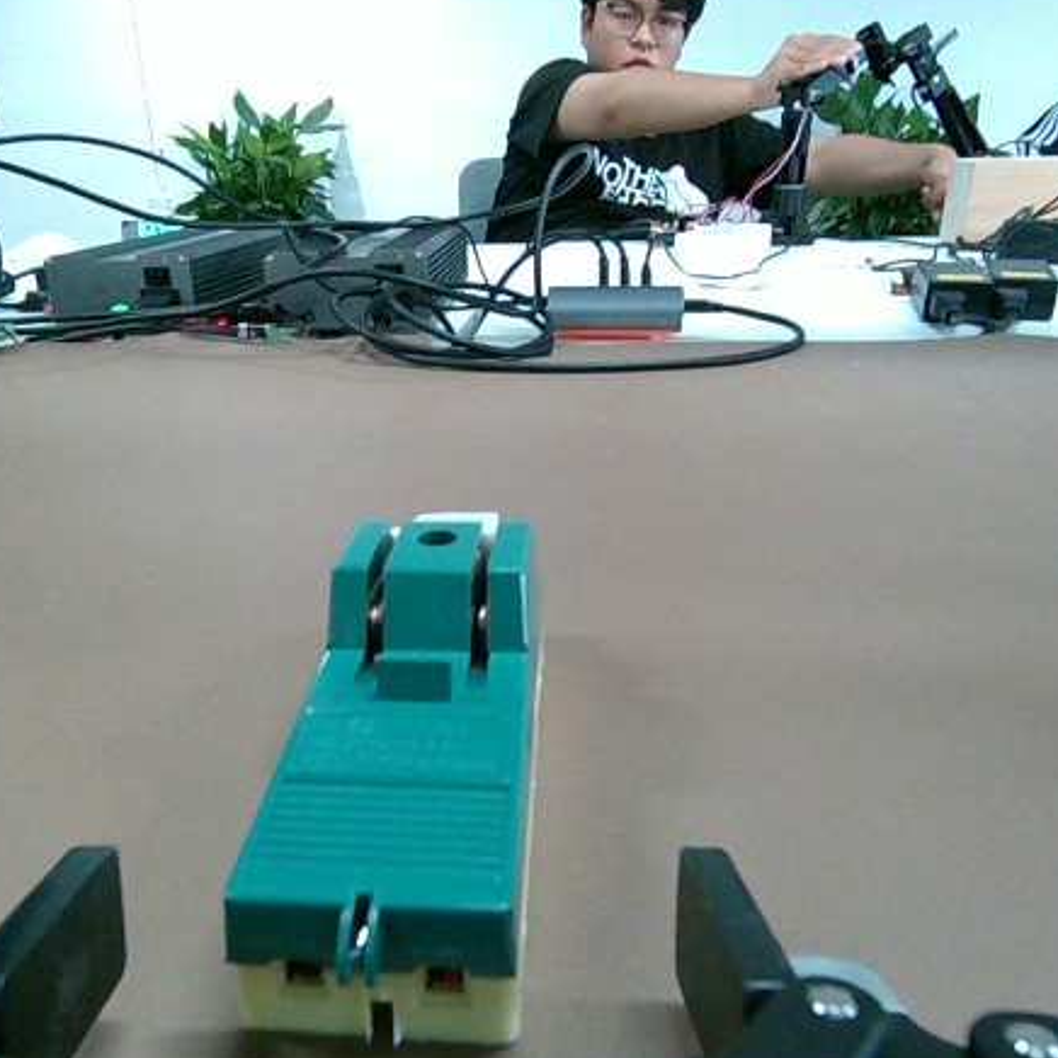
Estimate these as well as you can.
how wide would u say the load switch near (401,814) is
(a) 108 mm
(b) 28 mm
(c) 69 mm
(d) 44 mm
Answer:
(d)
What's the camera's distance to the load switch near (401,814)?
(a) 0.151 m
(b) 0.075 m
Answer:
(a)
